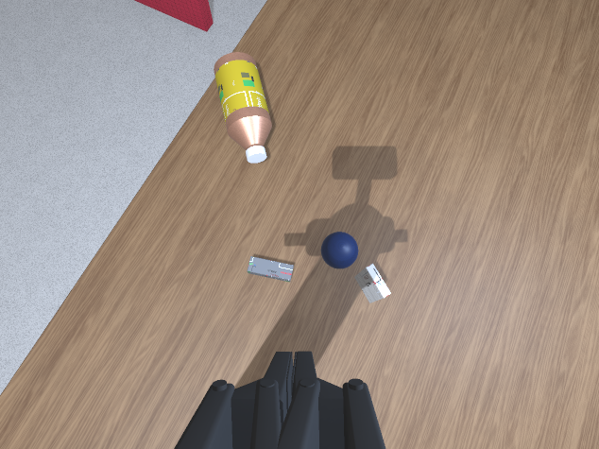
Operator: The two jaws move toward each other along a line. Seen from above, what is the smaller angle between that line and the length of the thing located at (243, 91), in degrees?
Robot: 76°
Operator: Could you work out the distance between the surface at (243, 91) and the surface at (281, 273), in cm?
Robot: 27.6 cm
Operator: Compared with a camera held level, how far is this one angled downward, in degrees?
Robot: 73°
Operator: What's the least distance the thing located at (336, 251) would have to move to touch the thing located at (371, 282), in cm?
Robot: 1.5 cm
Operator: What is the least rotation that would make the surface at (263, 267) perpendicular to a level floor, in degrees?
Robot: 89°
